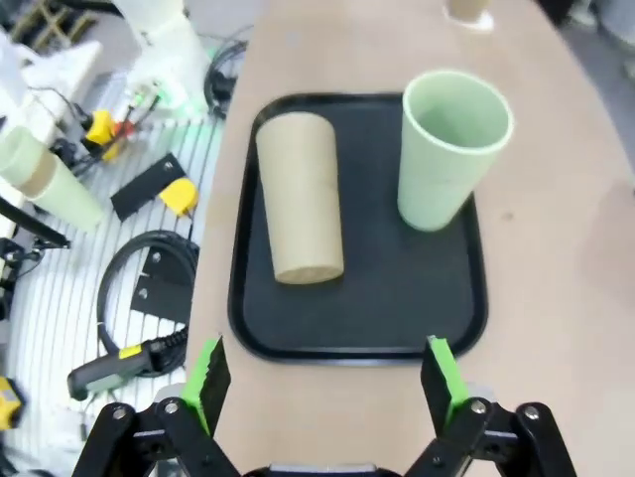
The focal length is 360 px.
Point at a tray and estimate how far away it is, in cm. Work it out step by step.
Pixel: (411, 285)
Edges: (237, 228), (477, 228)
Span in the image = 477 - 237 = 240 px
True span ≈ 26.1 cm
Distance from the camera = focal length * true span / span in the image = 360 * 26.1 / 240 = 39.1 cm
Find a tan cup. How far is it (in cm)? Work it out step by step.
Pixel: (294, 141)
Edges: (265, 202), (337, 193)
Span in the image = sqrt((337 - 265)^2 + (202 - 193)^2) = 73 px
True span ≈ 6.9 cm
Distance from the camera = focal length * true span / span in the image = 360 * 6.9 / 73 = 34.0 cm
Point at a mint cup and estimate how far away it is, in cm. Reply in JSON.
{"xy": [457, 126], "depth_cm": 30.4}
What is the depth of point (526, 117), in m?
0.429
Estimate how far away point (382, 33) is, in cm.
51.3
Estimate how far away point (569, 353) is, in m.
0.315
